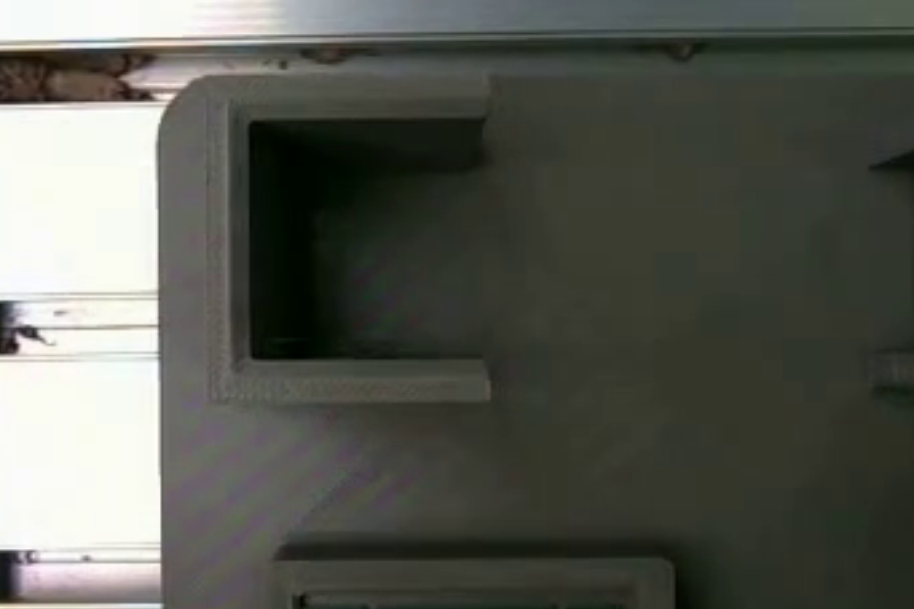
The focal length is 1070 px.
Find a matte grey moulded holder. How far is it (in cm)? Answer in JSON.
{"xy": [293, 151], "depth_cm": 14.4}
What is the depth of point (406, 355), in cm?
16.0
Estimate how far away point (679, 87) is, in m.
0.159
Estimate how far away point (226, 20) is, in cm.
16.7
